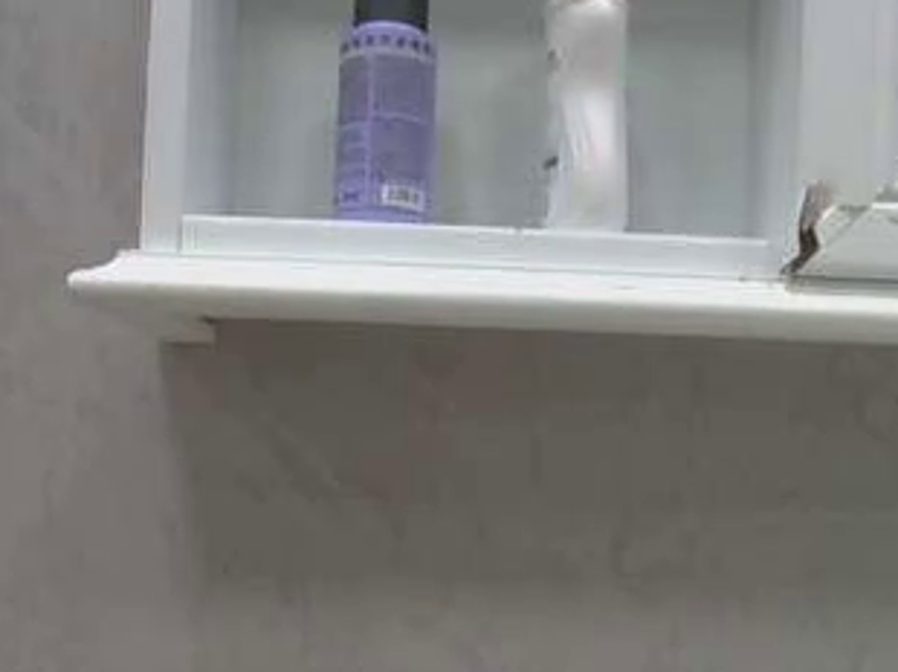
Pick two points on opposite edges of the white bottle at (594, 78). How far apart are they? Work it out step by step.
Real span ≈ 3.3 cm
Opposite edges: (551, 78), (624, 78)
Span in the image = 624 − 551 = 73 px
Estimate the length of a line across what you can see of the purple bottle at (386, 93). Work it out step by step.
Real span ≈ 4.1 cm
Opposite edges: (340, 92), (433, 95)
Span in the image = √((433 − 340)² + (95 − 92)²) = 93 px
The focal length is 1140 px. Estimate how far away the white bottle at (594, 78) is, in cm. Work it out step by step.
Distance from the camera = focal length × real span ÷ span in the image = 1140 × 3.3 ÷ 73 = 51.5 cm
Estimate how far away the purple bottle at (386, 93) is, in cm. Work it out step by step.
Distance from the camera = focal length × real span ÷ span in the image = 1140 × 4.1 ÷ 93 = 50.3 cm
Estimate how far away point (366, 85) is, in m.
0.500
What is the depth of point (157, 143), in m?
0.479
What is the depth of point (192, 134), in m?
0.491
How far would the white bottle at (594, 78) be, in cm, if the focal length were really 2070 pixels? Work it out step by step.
Distance from the camera = focal length × real span ÷ span in the image = 2070 × 3.3 ÷ 73 = 93.6 cm
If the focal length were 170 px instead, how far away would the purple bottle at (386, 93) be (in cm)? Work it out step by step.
Distance from the camera = focal length × real span ÷ span in the image = 170 × 4.1 ÷ 93 = 7.5 cm
